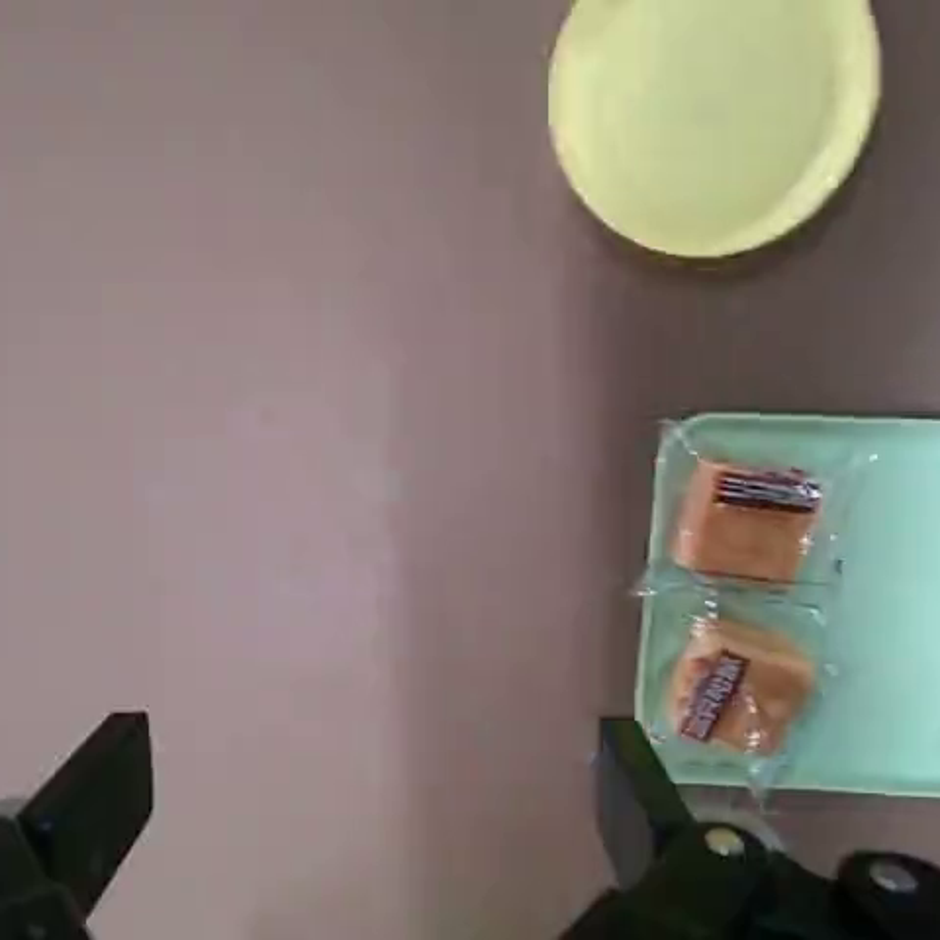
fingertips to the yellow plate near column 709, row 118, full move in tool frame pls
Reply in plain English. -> Should be 0.178 metres to the right, 0.229 metres up and 0.333 metres forward.
